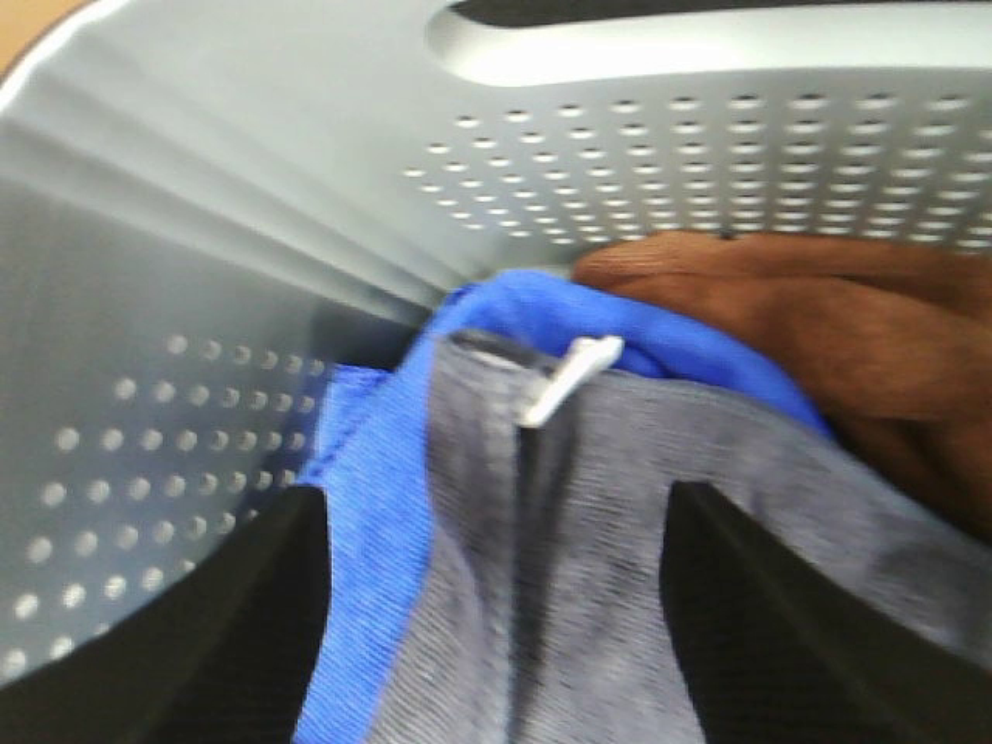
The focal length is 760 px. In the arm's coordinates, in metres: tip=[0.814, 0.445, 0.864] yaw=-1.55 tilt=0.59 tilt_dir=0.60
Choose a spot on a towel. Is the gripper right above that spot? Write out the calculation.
Towel: at (589, 544)
Spot straight below the gripper: (559, 511)
Gap right in the picture ≈ 0.006 m
Gap up in the picture ≈ -0.007 m
Picture right, in the arm's axes = (cos(yaw), sin(yaw)) = (cos(-1.55), sin(-1.55)) = (0.021, -1.000)
Picture up, in the arm's axes = (-sin(yaw), cos(yaw)) = (1.000, 0.021)
Move = gap right · picture right + gap up · picture up = 0.006 · (0.021, -1.000) + (-0.007) · (1.000, 0.021) = (-0.007, -0.006) m
Goal = tip + move = (0.814, 0.445) + (-0.007, -0.006) = (0.807, 0.439) m
Length of the move = √((-0.007)² + (-0.006)²) = 0.009 m
Lined up (within 0.02 m)? 0.009 < 0.02, so yes
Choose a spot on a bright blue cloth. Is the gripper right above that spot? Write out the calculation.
Bright blue cloth: at (372, 512)
Spot straight below the gripper: (559, 511)
Gap right in the picture ≈ -0.043 m
Gap up in the picture ≈ -0.002 m
Picture right, in the arm's axes = (cos(yaw), sin(yaw)) = (cos(-1.55), sin(-1.55)) = (0.021, -1.000)
Picture up, in the arm's axes = (-sin(yaw), cos(yaw)) = (1.000, 0.021)
Move = gap right · picture right + gap up · picture up = -0.043 · (0.021, -1.000) + (-0.002) · (1.000, 0.021) = (-0.003, 0.043) m
Goal = tip + move = (0.814, 0.445) + (-0.003, 0.043) = (0.811, 0.488) m
Length of the move = √((-0.003)² + 0.043²) = 0.043 m
Lined up (within 0.02 m)? 0.043 ≥ 0.02, so no
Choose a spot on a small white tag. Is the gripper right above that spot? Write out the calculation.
Small white tag: at (564, 375)
Spot straight below the gripper: (559, 511)
Gap right in the picture ≈ 0.006 m
Gap up in the picture ≈ 0.028 m
Picture right, in the arm's axes = (cos(yaw), sin(yaw)) = (cos(-1.55), sin(-1.55)) = (0.021, -1.000)
Picture up, in the arm's axes = (-sin(yaw), cos(yaw)) = (1.000, 0.021)
Move = gap right · picture right + gap up · picture up = 0.006 · (0.021, -1.000) + 0.028 · (1.000, 0.021) = (0.028, -0.005) m
Goal = tip + move = (0.814, 0.445) + (0.028, -0.005) = (0.842, 0.440) m
Length of the move = √(0.028² + (-0.005)²) = 0.028 m
Lined up (within 0.02 m)? 0.028 ≥ 0.02, so no
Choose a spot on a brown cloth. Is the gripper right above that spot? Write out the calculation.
Brown cloth: at (837, 326)
Spot straight below the gripper: (559, 511)
Gap right in the picture ≈ 0.059 m
Gap up in the picture ≈ 0.043 m
Picture right, in the arm's axes = (cos(yaw), sin(yaw)) = (cos(-1.55), sin(-1.55)) = (0.021, -1.000)
Picture up, in the arm's axes = (-sin(yaw), cos(yaw)) = (1.000, 0.021)
Move = gap right · picture right + gap up · picture up = 0.059 · (0.021, -1.000) + 0.043 · (1.000, 0.021) = (0.044, -0.058) m
Goal = tip + move = (0.814, 0.445) + (0.044, -0.058) = (0.858, 0.387) m
Length of the move = √(0.044² + (-0.058)²) = 0.073 m
Lined up (within 0.02 m)? 0.073 ≥ 0.02, so no
